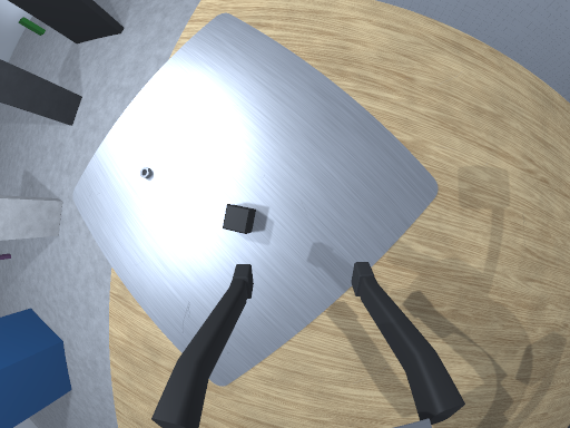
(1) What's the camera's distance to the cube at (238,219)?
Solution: 23.2 cm.
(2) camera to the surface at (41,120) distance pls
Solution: 124.2 cm.
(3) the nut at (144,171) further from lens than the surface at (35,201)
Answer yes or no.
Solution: No.
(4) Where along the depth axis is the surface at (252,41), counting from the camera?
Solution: 25.6 cm.
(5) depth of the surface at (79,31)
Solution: 103.5 cm.
